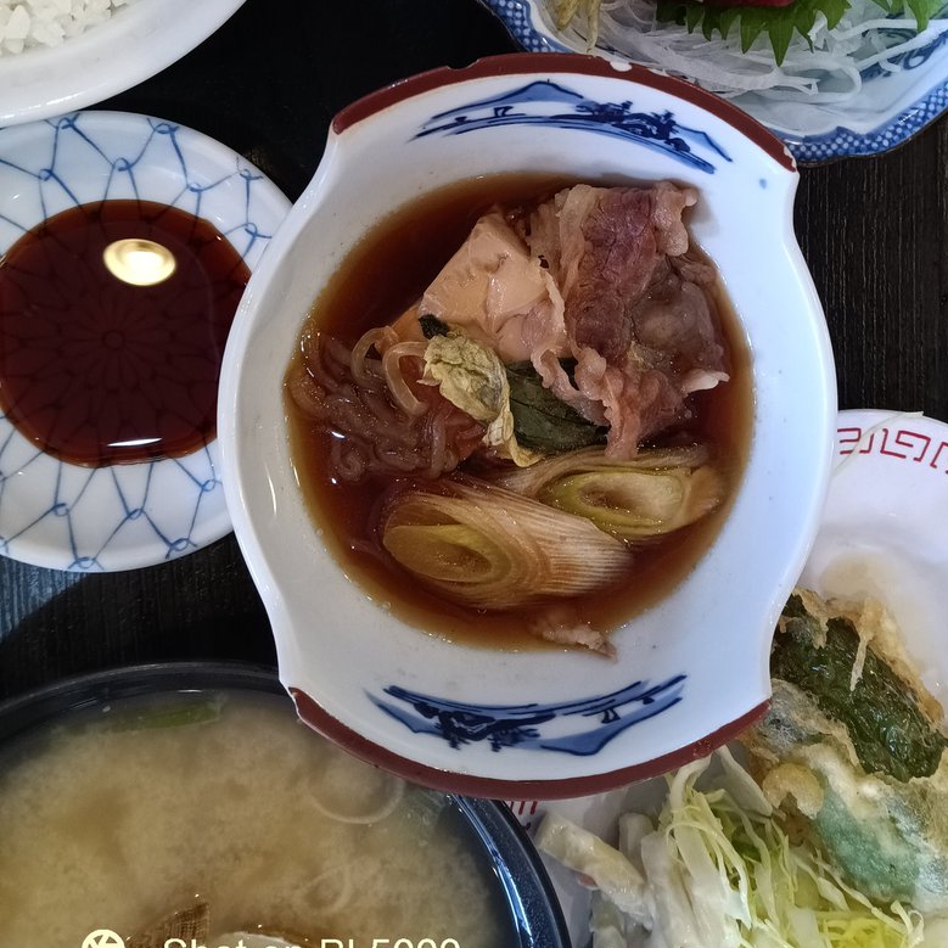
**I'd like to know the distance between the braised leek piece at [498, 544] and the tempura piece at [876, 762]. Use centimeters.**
9

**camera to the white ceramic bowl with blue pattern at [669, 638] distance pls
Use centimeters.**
24

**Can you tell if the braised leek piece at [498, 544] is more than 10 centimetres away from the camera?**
Yes

